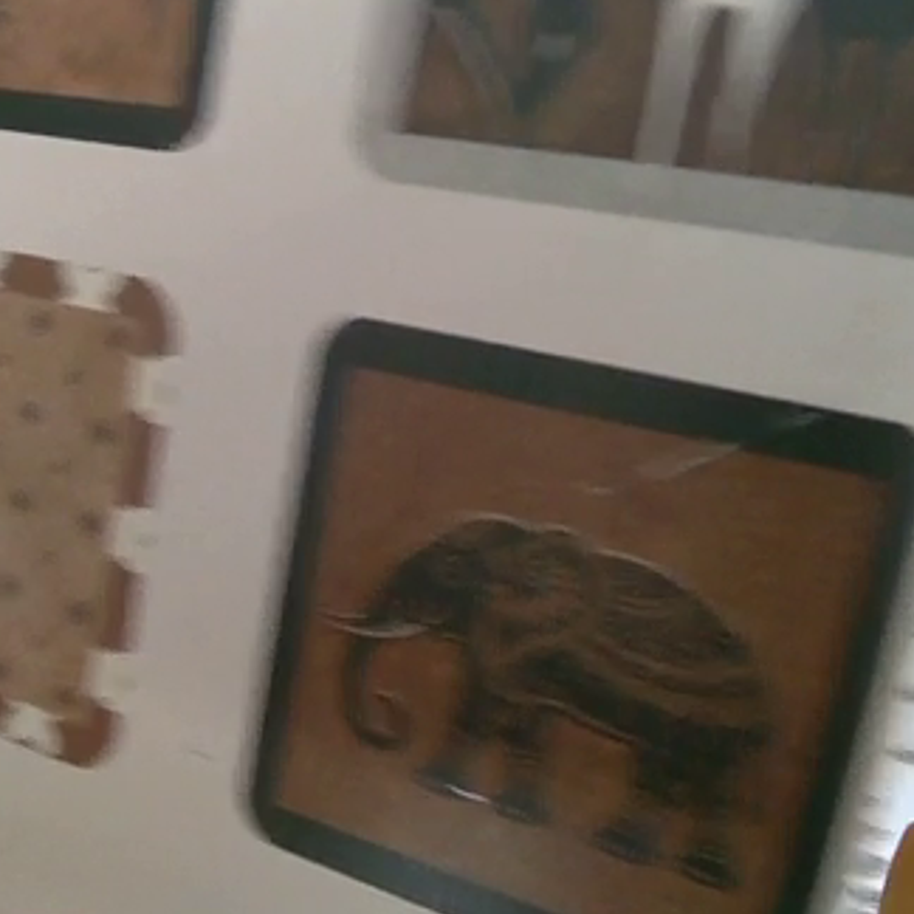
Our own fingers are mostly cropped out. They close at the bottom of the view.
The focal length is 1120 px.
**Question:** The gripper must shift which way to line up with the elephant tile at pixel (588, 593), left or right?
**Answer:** Right.

